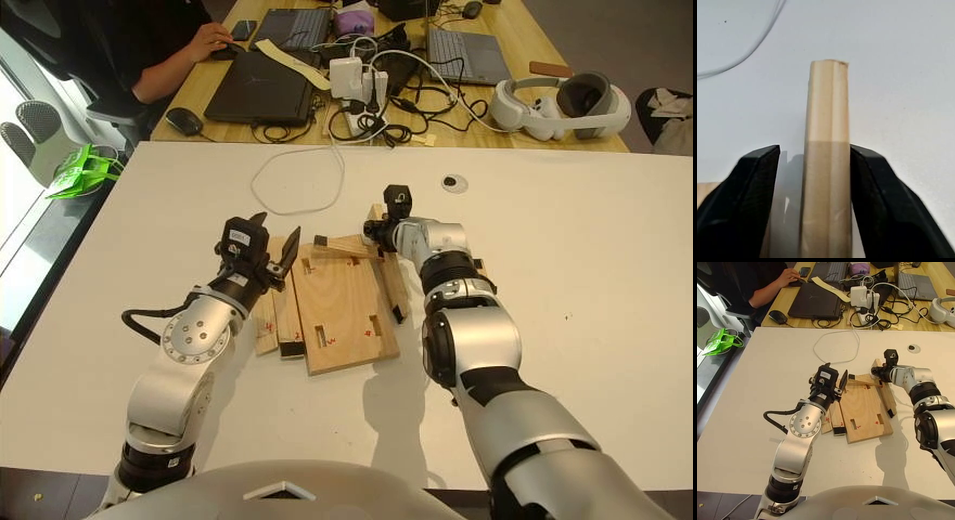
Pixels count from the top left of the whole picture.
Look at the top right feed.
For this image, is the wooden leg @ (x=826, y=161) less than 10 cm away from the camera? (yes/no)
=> Yes.
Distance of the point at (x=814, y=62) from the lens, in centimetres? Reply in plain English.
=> About 9.3 cm from the camera.
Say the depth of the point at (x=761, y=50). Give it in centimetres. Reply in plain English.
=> The point at (x=761, y=50) sits about 14.7 cm away.
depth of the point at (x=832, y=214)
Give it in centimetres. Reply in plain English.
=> It's 6.5 cm away.
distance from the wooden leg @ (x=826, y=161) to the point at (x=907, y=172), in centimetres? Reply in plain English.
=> Just about 5.3 cm.
